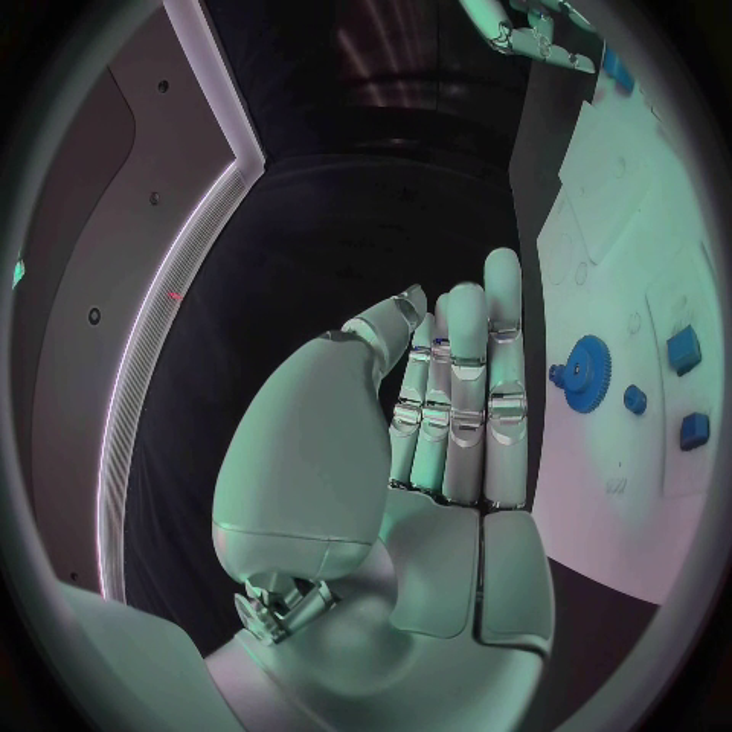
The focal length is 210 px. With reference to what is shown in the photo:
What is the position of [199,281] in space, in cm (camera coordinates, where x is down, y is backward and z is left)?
(-43.6, -102.6, 109.4)

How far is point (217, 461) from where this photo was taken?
65.7cm

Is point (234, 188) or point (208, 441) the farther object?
point (234, 188)

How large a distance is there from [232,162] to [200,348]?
1.247 meters

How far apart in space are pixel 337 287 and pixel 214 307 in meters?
0.719

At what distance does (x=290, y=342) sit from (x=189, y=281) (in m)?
1.065

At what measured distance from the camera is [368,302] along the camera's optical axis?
0.691 metres

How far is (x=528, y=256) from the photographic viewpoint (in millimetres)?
308

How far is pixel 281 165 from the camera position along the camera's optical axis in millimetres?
1206

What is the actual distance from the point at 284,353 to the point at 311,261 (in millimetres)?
334

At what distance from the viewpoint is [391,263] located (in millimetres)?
717

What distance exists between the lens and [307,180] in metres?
1.025

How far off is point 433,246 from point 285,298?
600mm

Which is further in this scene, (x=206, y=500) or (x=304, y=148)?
(x=304, y=148)

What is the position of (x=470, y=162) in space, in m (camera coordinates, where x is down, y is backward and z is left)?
(-0.837, -0.786, -0.525)

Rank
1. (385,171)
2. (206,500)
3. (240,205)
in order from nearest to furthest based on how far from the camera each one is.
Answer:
(206,500) < (385,171) < (240,205)

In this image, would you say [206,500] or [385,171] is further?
[385,171]

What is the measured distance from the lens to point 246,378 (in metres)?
0.724

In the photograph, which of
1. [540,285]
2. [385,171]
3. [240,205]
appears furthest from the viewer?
[240,205]

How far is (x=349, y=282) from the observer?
73.1cm

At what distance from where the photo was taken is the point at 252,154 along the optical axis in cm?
115.0

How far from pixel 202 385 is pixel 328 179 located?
1.085 meters

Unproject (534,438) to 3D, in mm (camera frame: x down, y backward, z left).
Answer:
(77, -212, -219)
